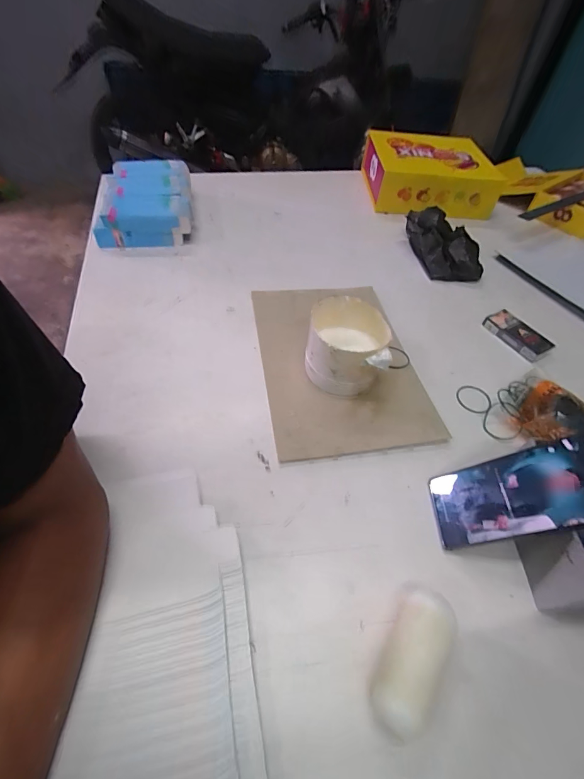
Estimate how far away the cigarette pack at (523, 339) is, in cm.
55.6
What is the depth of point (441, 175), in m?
0.81
